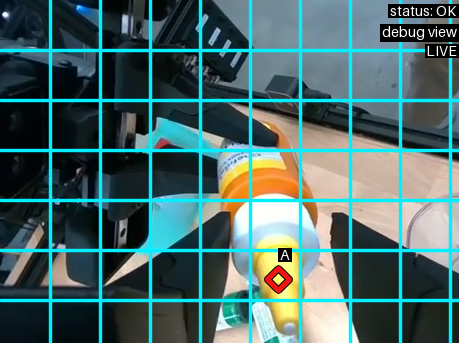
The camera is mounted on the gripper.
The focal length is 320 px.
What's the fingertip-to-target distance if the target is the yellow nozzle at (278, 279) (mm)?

The Euclidean distance from the gripper fingertips to the yellow nozzle at (278, 279) is 25 mm.

